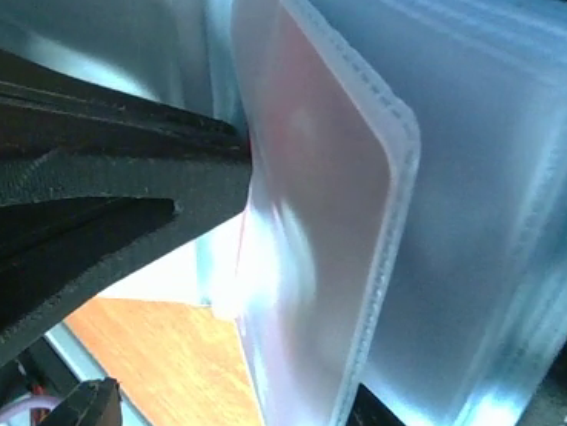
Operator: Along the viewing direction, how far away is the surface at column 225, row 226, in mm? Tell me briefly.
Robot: The surface at column 225, row 226 has a depth from the camera of 131 mm.
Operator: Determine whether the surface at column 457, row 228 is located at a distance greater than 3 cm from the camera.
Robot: yes
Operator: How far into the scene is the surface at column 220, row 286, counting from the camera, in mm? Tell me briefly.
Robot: The camera sees the surface at column 220, row 286 at a depth of 146 mm.
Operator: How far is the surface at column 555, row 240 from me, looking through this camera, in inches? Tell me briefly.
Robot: The distance from the camera to the surface at column 555, row 240 is 2.7 in.
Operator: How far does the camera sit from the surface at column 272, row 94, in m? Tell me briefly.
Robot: Looking through the camera, the surface at column 272, row 94 is about 0.090 m away.
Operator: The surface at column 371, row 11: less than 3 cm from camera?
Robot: no
